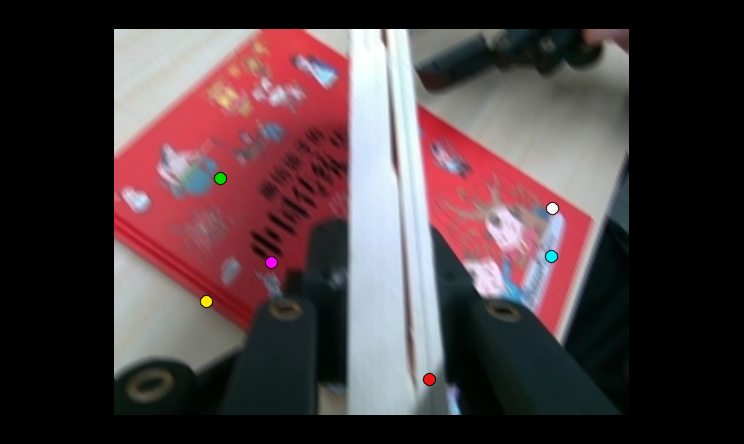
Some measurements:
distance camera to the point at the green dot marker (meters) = 0.20
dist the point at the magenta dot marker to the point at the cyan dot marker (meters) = 0.16
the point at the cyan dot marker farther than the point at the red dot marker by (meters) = 0.17
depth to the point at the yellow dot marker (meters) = 0.18
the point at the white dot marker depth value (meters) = 0.25
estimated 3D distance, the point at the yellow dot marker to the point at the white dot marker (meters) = 0.21
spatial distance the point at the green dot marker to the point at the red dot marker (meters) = 0.17
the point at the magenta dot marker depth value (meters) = 0.19
